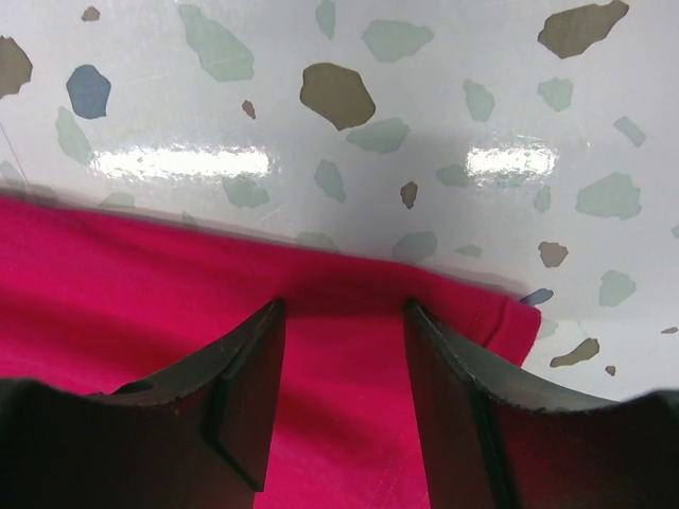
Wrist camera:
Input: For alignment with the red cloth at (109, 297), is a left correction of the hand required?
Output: Yes
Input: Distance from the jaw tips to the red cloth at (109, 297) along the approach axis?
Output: 0.3 inches
